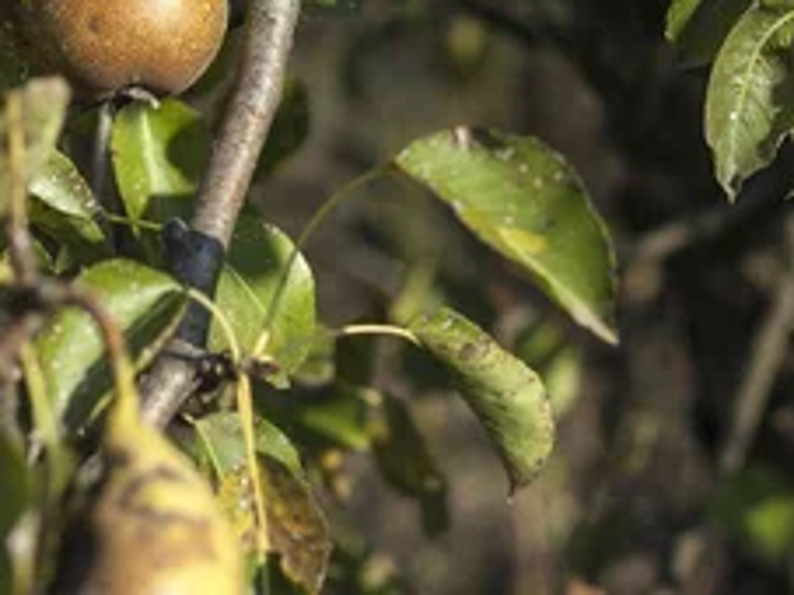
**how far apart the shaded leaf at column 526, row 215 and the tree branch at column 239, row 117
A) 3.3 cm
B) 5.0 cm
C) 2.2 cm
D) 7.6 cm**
D

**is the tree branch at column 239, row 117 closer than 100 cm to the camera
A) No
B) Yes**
B

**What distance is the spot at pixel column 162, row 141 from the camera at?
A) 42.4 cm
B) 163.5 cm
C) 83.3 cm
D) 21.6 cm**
C

